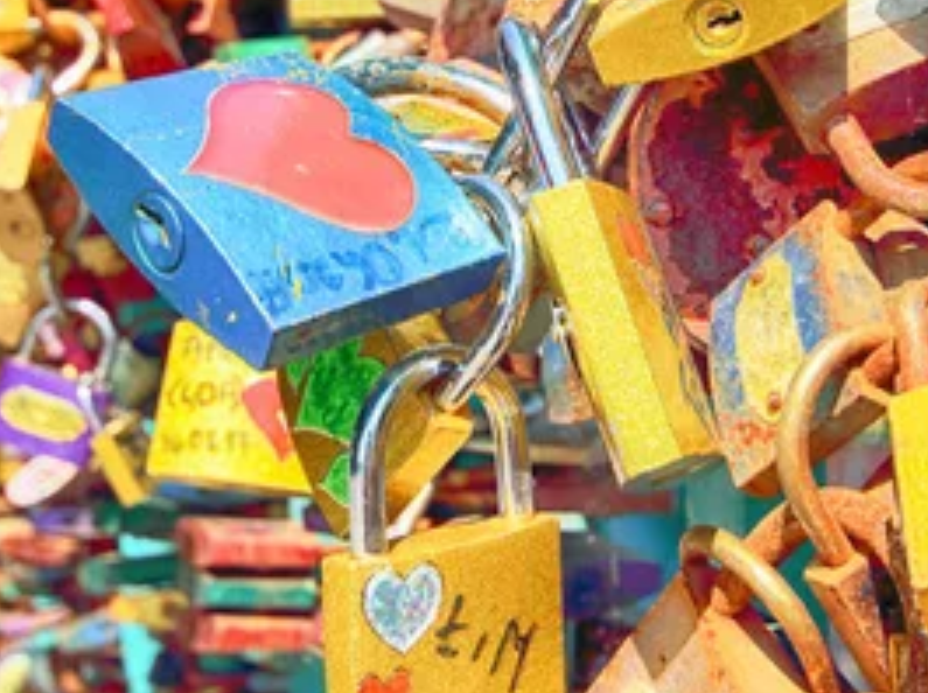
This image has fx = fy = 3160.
Give the depth of the blue padlock at (274, 204) relative to the camera. Reply in plain English. Relative to the camera, the blue padlock at (274, 204) sits at a depth of 38.4 centimetres.
Could you tell me how long the yellow padlock at (611, 292) is in the real world? Reply in plain English. The actual length of the yellow padlock at (611, 292) is close to 6.1 centimetres.
Depth to the yellow padlock at (611, 292), please. Reply in plain English. Seen from the camera, the yellow padlock at (611, 292) lies at a depth of 39.9 centimetres.
How far off is the gold padlock at (439, 607) from whoever took this picture? Reply in plain English. From the lens, the gold padlock at (439, 607) is about 41.4 centimetres away.
